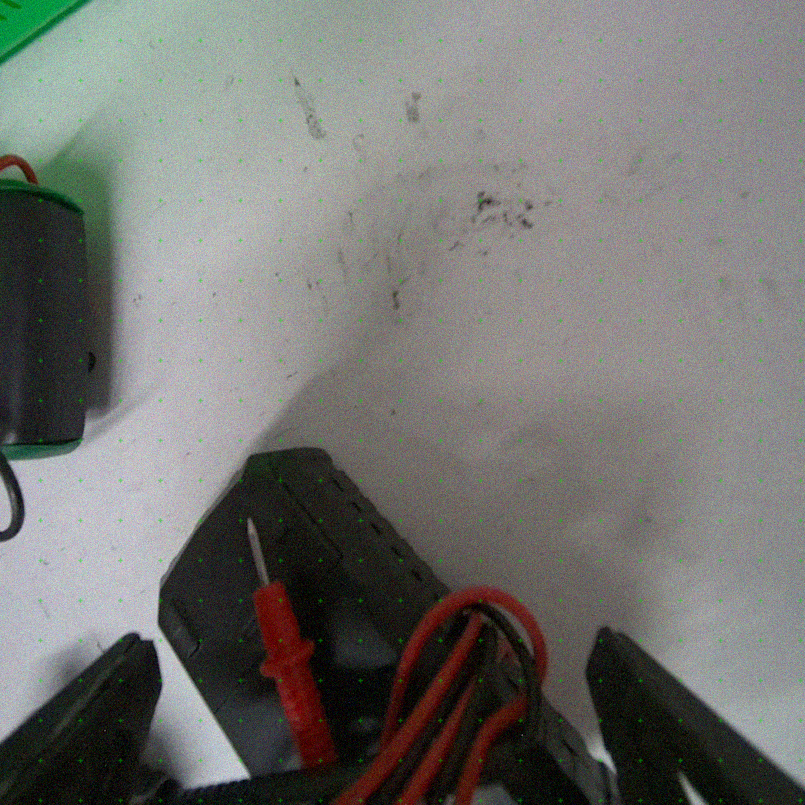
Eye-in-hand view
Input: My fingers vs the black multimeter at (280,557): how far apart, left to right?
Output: 2.1 cm left
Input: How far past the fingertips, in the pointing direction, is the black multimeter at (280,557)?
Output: 1.4 cm
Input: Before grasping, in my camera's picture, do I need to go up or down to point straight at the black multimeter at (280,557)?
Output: up
